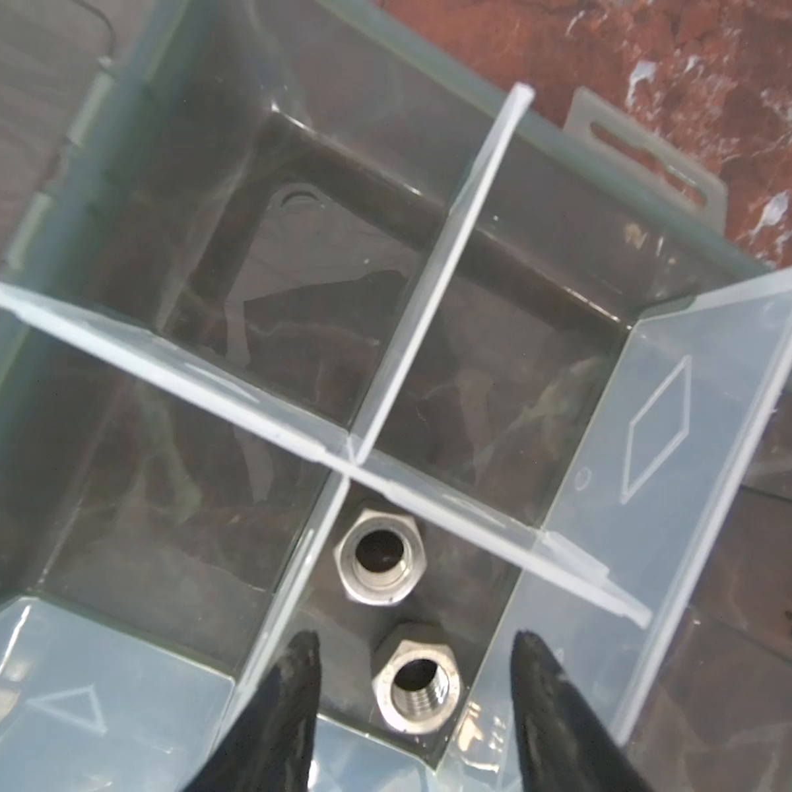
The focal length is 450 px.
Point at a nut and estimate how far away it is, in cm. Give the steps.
Location: (415, 664)
Opposite edges: (373, 678), (460, 678)
Size in pixels = 460 − 373 = 87 px
Real size ≈ 2.6 cm
Depth = focal length × real size / size in pixels = 450 × 2.6 / 87 = 13.4 cm
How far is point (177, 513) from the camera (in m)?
0.127
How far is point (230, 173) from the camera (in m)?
0.129
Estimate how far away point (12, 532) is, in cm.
11.1
